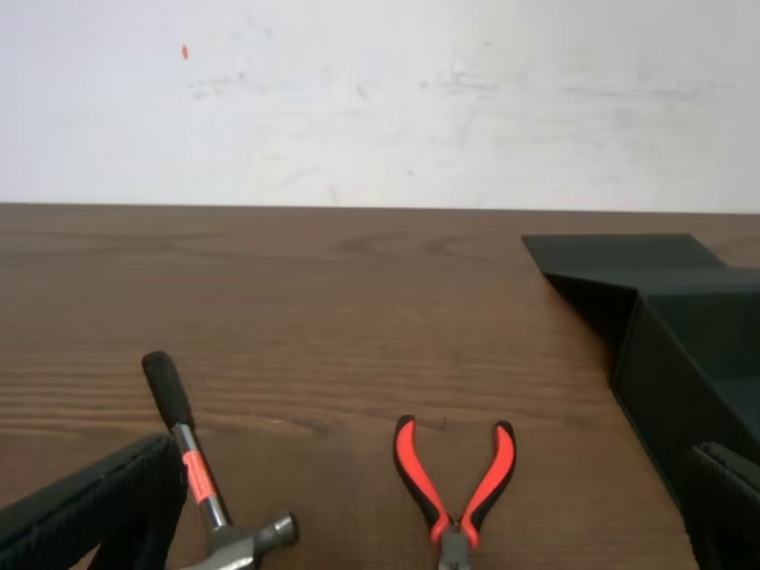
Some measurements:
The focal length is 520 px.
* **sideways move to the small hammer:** 9.3 cm left
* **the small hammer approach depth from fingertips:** 9.0 cm
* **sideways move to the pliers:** 0.8 cm right
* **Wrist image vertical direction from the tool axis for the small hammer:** Down
